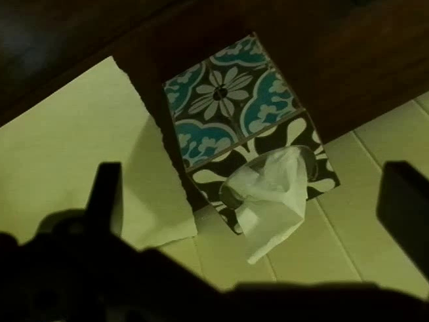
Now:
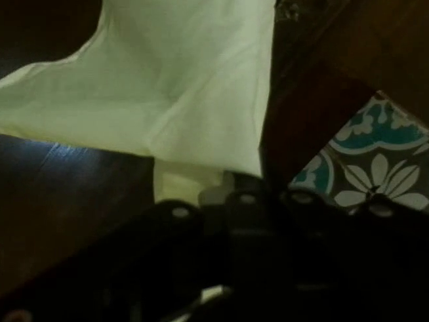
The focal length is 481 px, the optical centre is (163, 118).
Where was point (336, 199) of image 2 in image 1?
[196, 89]
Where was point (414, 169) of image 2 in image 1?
[250, 77]
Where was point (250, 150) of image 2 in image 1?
moved
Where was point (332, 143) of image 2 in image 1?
[211, 57]
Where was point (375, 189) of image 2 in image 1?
[222, 85]
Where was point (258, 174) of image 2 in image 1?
on the gripper
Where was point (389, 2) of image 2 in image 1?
out of view
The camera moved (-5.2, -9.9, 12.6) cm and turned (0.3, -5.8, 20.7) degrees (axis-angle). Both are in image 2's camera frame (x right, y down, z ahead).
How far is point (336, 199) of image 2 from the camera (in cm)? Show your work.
Match in image 1: (196, 89)
Lens distortion: small
Without the rotation = (196, 89) rotated by (-0.3, 5.8, -20.7) degrees = (232, 73)
Shift in y = 73 - 199 = -126 px
Pixels from centre = 73 - 118 = -45 px
Depth = (focal length * move down - pixels from centre * move ahead) / shift = (481 * (-9.9) - (-45) * 12.6) / (-126) = (-4761.9 - (-567)) / (-126) = -4194.9 / (-126) = 33.3 cm
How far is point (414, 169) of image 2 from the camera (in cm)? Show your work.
Match in image 1: (250, 77)
Lens distortion: small
Without the rotation = (250, 77) rotated by (-0.3, 5.8, -20.7) degrees = (280, 41)
Shift in x = 280 - 414 = -134 px
Pixels from centre = 280 - 163 = 117 px
Depth = (focal length * move right - pixels from centre * move ahead) / shift = (481 * (-5.2) - 117 * 12.6) / (-134) = (-2501.2 - 1474.2) / (-134) = -3975.4 / (-134) = 29.7 cm
